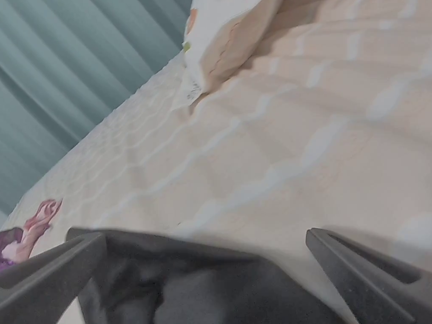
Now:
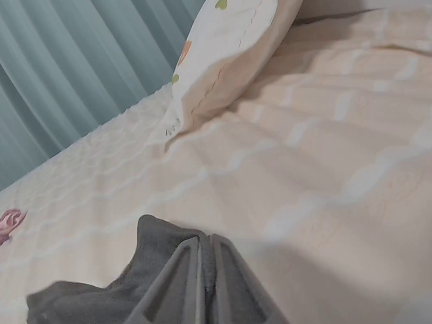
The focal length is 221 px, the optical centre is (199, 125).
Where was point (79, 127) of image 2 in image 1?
[92, 116]
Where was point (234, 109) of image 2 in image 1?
[249, 66]
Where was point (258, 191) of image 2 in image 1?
[290, 125]
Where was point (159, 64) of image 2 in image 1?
[162, 42]
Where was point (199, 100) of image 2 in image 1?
[215, 61]
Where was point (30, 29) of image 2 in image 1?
[27, 30]
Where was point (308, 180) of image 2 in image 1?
[333, 108]
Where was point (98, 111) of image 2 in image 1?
[109, 97]
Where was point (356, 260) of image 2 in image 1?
[387, 161]
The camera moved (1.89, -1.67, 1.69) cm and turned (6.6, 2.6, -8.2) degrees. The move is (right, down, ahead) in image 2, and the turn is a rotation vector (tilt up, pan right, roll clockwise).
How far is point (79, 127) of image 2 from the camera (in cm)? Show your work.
In image 1: (92, 116)
Lens distortion: too large to triangulate
Depth ≈ 138.1 cm
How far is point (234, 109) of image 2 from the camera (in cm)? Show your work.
In image 1: (249, 66)
Lens distortion: small
Corrected for the turn = (249, 66) rotated by (-6.6, -2.6, 8.2) degrees = (243, 100)
Parallax in x = 243 - 234 = 9 px, too small to triangulate
Depth ≈ 28.7 cm
